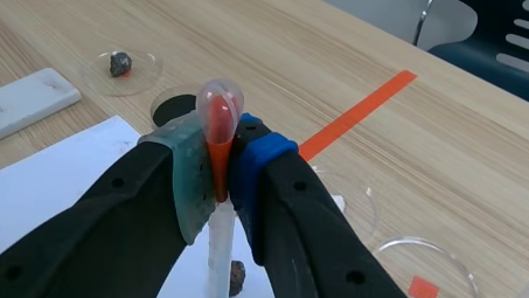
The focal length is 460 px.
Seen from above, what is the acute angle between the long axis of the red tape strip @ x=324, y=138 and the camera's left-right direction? Approximately 46 degrees
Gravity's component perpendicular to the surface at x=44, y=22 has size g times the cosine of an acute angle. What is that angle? Approximately 0 degrees
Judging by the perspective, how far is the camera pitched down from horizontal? Approximately 45 degrees
